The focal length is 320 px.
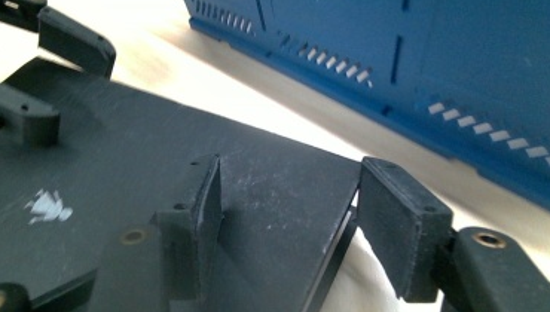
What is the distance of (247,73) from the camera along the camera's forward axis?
205 mm

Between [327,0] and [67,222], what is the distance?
13.2 cm

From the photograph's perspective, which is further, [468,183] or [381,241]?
[468,183]

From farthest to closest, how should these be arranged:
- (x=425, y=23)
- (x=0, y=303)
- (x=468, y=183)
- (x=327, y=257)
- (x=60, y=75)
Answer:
(x=60, y=75), (x=468, y=183), (x=425, y=23), (x=327, y=257), (x=0, y=303)

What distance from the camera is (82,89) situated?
163 millimetres

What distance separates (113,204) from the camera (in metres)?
0.103

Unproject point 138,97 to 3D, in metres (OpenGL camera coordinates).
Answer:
(-0.066, 0.029, -0.155)

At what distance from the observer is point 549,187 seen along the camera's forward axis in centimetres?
12.6

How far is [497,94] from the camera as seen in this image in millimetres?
117

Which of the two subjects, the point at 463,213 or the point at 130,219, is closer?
the point at 130,219

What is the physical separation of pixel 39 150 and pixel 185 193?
0.102 meters

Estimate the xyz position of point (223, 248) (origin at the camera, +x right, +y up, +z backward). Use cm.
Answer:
(-1.4, -2.6, -8.8)

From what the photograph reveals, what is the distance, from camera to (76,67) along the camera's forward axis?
175 mm

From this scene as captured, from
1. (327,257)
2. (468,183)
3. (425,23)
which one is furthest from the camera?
(468,183)

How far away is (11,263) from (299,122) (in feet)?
0.438

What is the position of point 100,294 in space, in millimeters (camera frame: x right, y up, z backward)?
(-27, -21, -48)

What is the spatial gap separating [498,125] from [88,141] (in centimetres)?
16.4

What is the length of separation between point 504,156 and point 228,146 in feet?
0.361

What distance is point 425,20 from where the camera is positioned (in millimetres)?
116

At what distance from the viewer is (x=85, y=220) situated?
99mm

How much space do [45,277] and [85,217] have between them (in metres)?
0.020

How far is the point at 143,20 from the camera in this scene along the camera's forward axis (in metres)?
0.268

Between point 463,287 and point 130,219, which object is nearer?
point 463,287
